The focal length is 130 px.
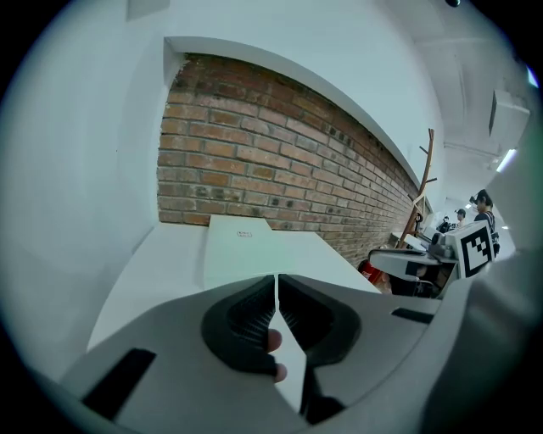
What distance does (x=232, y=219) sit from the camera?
1.662 feet

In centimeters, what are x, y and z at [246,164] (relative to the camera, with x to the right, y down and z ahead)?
(-10.2, -19.6, 48.6)

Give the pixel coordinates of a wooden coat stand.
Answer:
[422,183]

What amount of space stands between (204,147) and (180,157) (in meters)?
0.096

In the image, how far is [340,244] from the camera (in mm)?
908

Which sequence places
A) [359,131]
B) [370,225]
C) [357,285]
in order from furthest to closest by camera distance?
[370,225] → [359,131] → [357,285]

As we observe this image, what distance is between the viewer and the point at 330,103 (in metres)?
0.482

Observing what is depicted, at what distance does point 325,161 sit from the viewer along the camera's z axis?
599mm

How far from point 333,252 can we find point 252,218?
1.348 feet

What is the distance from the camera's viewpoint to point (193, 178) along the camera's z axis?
17.06 inches

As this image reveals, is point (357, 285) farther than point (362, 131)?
No

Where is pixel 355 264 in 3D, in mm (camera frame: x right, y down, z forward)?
(881, 542, 1179)

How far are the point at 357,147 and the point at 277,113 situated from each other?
0.527 metres

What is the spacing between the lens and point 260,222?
0.546 metres

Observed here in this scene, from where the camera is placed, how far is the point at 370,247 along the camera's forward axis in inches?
45.73

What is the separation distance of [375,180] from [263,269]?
3.347 ft

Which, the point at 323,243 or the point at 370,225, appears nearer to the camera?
the point at 323,243

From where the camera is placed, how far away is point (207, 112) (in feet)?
1.184
